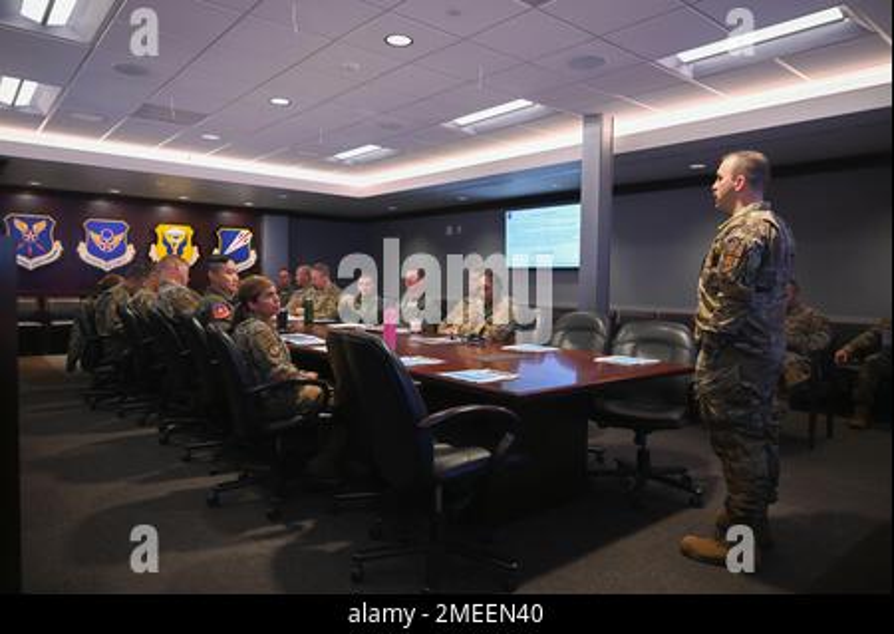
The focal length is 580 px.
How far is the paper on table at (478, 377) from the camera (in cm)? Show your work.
Edges: (443, 376), (515, 374)
True span ≈ 31.9 cm
Span in the image = √((515 − 443)² + (376 − 374)²) = 72 px
Depth = focal length × true span / span in the image = 580 × 31.9 / 72 = 257.0 cm
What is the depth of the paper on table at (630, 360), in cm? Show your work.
Edges: (594, 359), (659, 362)
True span ≈ 34.8 cm
Span in the image = √((659 − 594)² + (362 − 359)²) = 65 px
Depth = focal length × true span / span in the image = 580 × 34.8 / 65 = 310.5 cm
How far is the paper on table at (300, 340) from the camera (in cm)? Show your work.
Edges: (281, 337), (325, 342)
True span ≈ 30.5 cm
Span in the image = √((325 − 281)² + (342 − 337)²) = 44 px
Depth = focal length × true span / span in the image = 580 × 30.5 / 44 = 402.0 cm
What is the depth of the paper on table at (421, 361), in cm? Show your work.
Edges: (400, 361), (444, 361)
True span ≈ 22.7 cm
Span in the image = 444 − 400 = 44 px
Depth = focal length × true span / span in the image = 580 × 22.7 / 44 = 299.2 cm
